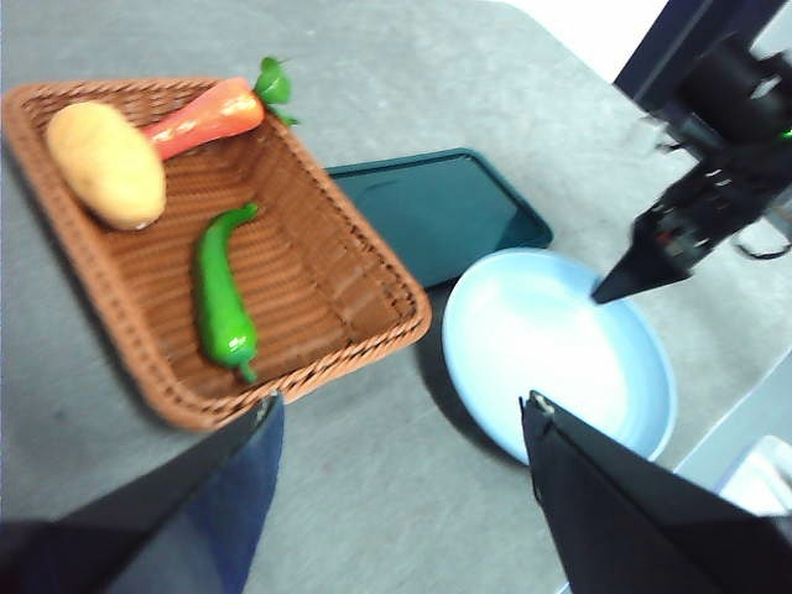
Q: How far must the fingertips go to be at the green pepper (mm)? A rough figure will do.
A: around 260 millimeters
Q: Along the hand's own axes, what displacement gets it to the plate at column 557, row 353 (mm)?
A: right by 132 millimeters, then down by 145 millimeters, then forward by 327 millimeters
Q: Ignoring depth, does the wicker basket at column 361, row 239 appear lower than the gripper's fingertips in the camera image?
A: no
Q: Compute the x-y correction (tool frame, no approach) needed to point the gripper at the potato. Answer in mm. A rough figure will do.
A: left by 191 millimeters, then up by 26 millimeters
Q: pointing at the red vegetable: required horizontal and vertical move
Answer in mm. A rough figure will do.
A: left by 156 millimeters, then up by 49 millimeters
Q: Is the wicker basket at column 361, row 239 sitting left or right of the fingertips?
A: left
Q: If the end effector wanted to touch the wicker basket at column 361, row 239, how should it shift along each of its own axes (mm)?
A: left by 33 millimeters, then down by 35 millimeters, then forward by 299 millimeters
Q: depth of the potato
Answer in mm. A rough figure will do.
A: around 361 millimeters
